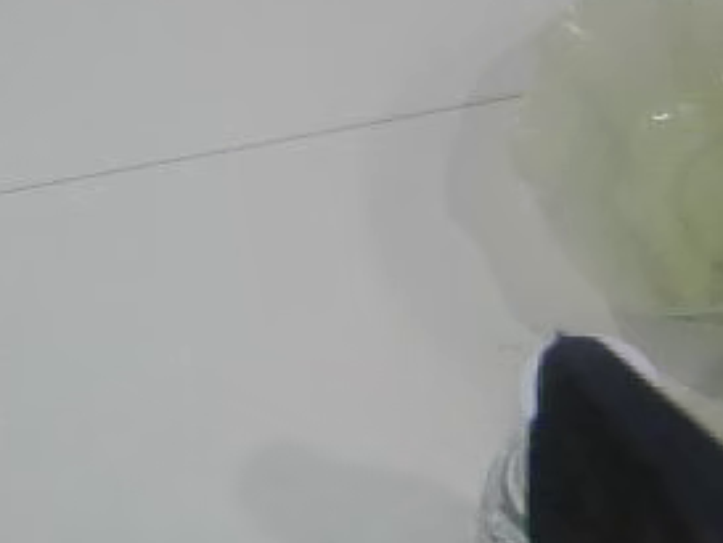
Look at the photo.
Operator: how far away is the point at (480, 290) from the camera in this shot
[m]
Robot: 0.539 meters
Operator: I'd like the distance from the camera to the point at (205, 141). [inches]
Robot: 24.0 inches
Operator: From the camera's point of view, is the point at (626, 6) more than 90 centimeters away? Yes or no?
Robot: No
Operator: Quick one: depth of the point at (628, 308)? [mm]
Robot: 478 millimeters
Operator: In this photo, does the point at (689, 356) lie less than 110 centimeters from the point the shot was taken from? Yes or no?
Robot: Yes
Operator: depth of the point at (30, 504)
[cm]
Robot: 50.4 centimeters
